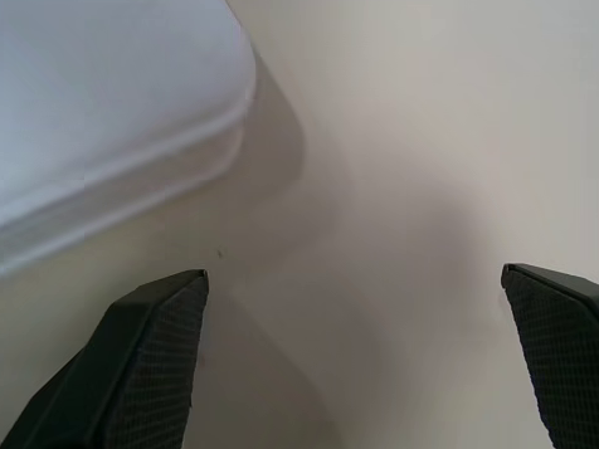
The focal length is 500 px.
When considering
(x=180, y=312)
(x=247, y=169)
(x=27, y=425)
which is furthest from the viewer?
(x=247, y=169)

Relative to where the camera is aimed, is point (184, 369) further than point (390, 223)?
No

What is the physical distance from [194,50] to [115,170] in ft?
0.090

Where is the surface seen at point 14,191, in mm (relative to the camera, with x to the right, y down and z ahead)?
(-44, -5, 79)

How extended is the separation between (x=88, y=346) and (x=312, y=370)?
0.052 metres

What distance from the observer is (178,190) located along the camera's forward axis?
0.106 metres

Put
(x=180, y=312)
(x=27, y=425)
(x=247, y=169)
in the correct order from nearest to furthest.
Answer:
(x=27, y=425)
(x=180, y=312)
(x=247, y=169)

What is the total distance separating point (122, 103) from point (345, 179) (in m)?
0.057

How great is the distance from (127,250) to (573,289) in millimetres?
81

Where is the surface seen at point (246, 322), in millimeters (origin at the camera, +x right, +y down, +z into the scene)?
(-11, 21, 105)

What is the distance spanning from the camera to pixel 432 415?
0.106 meters

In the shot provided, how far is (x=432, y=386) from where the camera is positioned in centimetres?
10.9

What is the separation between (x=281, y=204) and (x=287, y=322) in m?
0.027

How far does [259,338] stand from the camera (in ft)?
0.344

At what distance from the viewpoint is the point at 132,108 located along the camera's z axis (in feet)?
0.288

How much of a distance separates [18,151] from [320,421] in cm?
7.5

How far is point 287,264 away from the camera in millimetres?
113

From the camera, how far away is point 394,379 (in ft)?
0.355

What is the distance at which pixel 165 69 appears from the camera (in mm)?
92

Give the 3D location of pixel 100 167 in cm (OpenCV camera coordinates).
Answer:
(-3.3, -0.9, 8.4)

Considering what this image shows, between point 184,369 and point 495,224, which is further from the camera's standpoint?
point 495,224

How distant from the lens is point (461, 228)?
0.128 metres

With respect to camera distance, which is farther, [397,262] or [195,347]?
[397,262]
